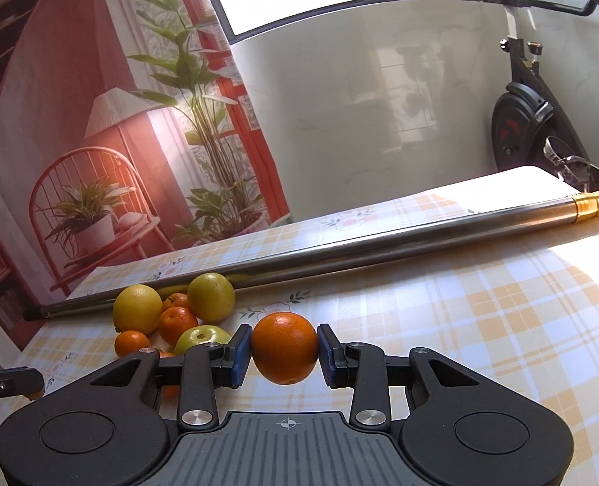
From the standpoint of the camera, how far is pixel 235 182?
3.499ft

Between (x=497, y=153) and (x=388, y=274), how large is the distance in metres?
1.155

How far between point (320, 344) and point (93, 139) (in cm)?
96.5

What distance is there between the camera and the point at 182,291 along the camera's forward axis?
0.312 metres

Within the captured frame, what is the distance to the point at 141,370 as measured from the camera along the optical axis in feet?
0.227

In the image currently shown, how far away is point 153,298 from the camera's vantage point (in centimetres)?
28.2

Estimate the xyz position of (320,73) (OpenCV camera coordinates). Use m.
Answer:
(0.096, -0.727, 1.119)

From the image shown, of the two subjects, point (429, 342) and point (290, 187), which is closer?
point (429, 342)

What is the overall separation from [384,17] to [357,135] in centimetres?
57.7

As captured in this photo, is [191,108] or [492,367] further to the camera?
[191,108]

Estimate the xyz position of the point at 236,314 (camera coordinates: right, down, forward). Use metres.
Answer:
(-0.061, 0.069, 0.276)

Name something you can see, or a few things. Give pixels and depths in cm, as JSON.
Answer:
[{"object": "checked tablecloth", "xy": [476, 322], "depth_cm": 17.7}]

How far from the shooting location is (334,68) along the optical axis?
43.37 inches

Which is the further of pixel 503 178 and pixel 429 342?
pixel 503 178

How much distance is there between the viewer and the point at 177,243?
98.8 centimetres

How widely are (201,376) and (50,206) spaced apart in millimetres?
976

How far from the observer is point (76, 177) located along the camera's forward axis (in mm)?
717

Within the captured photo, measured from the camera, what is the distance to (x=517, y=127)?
2.622 feet
